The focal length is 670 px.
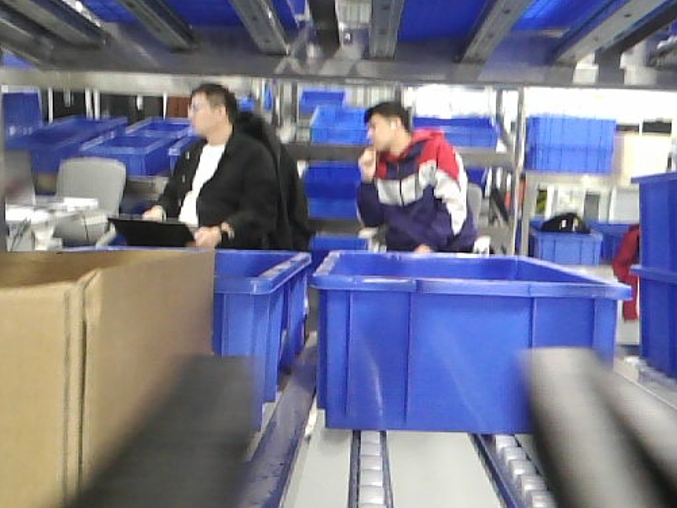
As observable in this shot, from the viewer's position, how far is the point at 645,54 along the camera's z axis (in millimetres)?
1466

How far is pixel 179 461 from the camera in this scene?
9.3 centimetres

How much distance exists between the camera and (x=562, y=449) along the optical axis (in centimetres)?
9.9

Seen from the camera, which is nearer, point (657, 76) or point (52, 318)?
point (52, 318)

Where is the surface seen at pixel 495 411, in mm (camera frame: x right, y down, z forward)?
(176, 176, 754)

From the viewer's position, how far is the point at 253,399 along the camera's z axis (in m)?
0.11

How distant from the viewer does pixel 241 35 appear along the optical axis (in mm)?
1465

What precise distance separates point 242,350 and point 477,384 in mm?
273

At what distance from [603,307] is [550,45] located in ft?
2.84

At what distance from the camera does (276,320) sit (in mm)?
881

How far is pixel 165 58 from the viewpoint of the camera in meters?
1.51

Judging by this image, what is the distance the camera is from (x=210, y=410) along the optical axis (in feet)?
0.34

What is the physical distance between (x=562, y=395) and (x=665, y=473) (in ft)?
0.07

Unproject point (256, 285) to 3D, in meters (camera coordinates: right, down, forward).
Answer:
(-0.096, 0.037, 0.794)

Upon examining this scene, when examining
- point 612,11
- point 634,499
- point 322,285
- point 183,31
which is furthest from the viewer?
point 183,31

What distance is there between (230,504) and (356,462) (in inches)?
24.78

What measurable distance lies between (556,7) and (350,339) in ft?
2.67

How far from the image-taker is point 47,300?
0.33m

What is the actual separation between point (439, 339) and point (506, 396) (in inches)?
3.81

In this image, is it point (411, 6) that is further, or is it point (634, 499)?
point (411, 6)

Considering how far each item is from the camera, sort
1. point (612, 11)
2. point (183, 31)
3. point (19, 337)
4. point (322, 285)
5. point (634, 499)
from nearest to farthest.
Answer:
1. point (634, 499)
2. point (19, 337)
3. point (322, 285)
4. point (612, 11)
5. point (183, 31)

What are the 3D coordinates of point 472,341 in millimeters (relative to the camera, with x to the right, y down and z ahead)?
(153, 99, 763)

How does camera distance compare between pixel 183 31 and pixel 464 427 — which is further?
pixel 183 31
